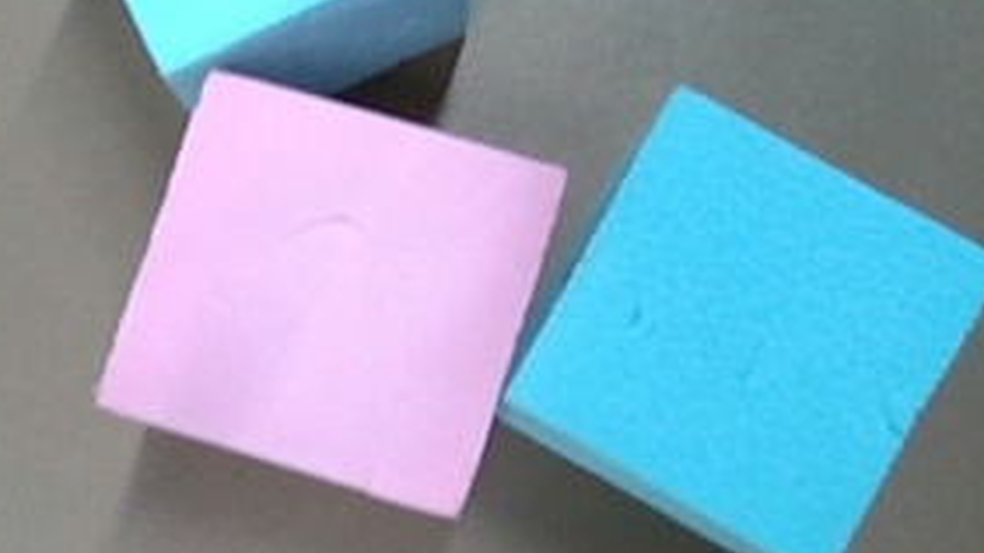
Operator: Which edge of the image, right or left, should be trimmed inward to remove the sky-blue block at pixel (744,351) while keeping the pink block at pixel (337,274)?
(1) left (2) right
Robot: 2
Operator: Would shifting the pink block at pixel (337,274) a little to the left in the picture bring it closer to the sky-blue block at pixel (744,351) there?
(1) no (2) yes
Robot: 1
